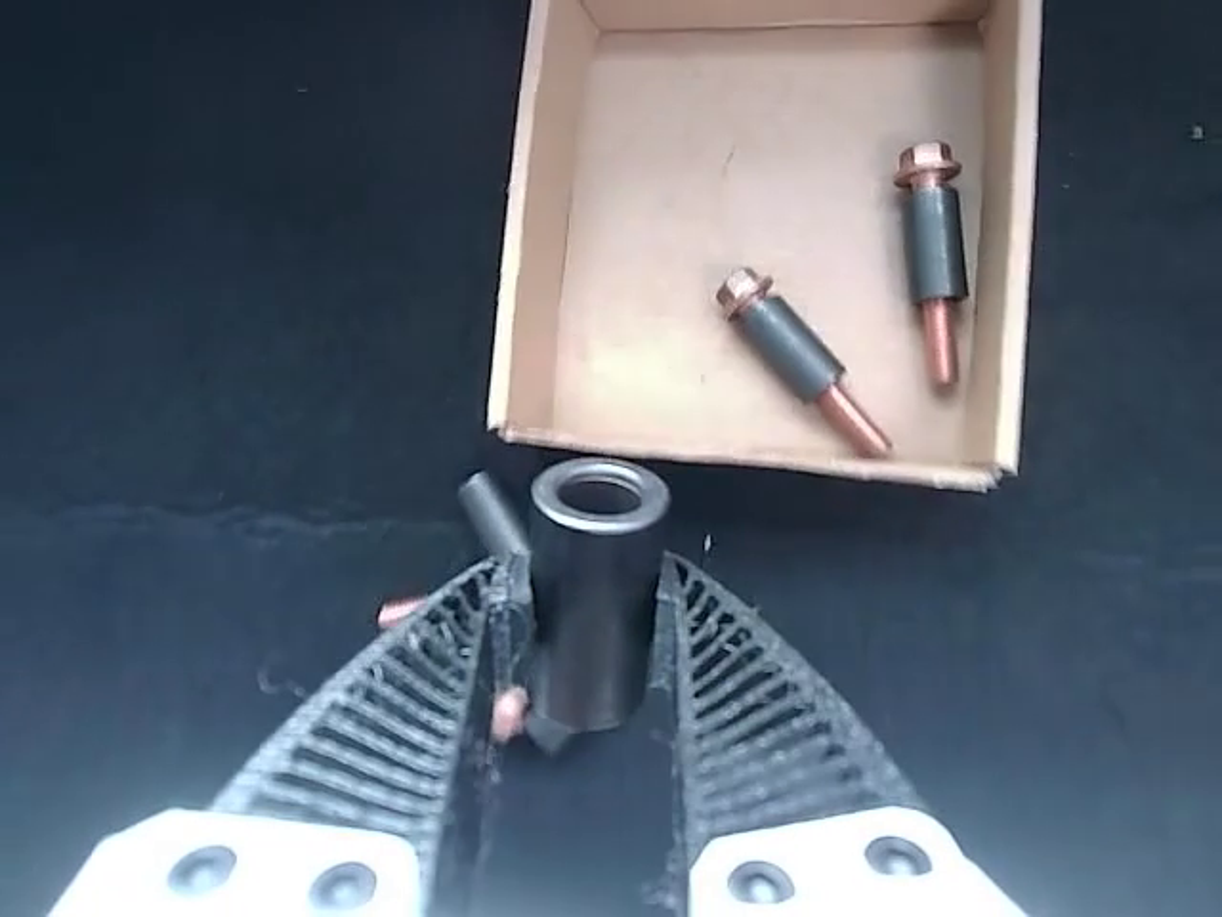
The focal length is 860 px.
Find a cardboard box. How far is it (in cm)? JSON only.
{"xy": [701, 138], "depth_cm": 30.4}
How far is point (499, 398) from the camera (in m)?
0.268
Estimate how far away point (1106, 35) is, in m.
0.281
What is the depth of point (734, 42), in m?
0.301
